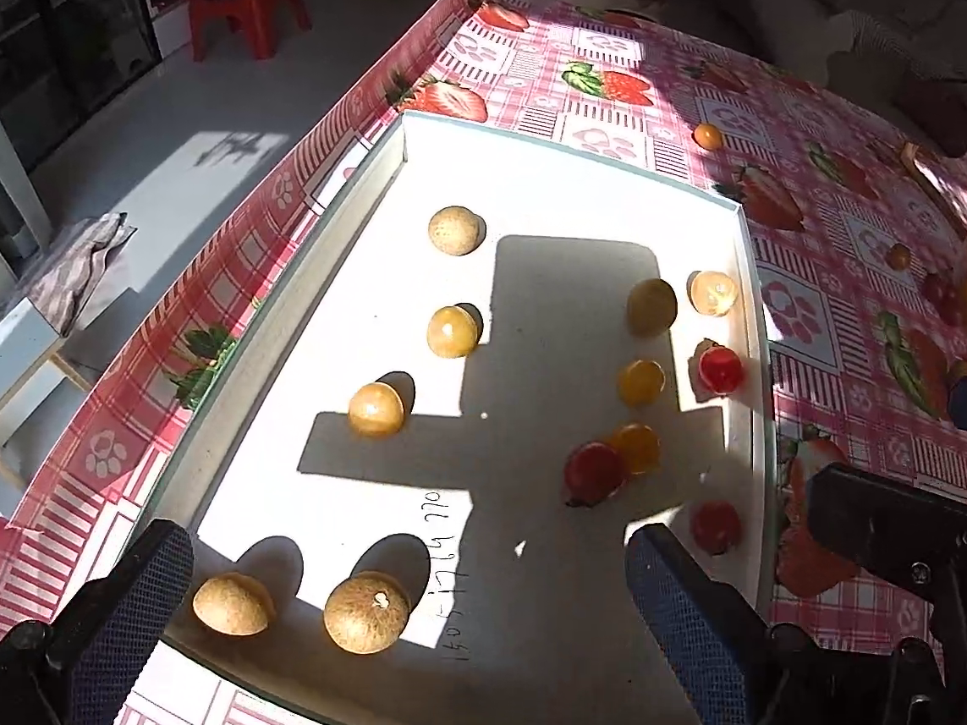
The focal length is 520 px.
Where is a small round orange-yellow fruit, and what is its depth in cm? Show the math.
Location: (375, 409)
Endpoints: (348, 409), (404, 409)
Size in the image = 404 - 348 = 56 px
Actual size ≈ 2.1 cm
Distance = focal length * actual size / size in the image = 520 * 2.1 / 56 = 19.5 cm
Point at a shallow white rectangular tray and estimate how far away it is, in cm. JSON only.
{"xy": [525, 664], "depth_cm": 15.4}
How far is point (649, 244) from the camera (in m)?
0.26
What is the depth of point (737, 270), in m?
0.23
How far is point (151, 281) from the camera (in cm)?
104.1
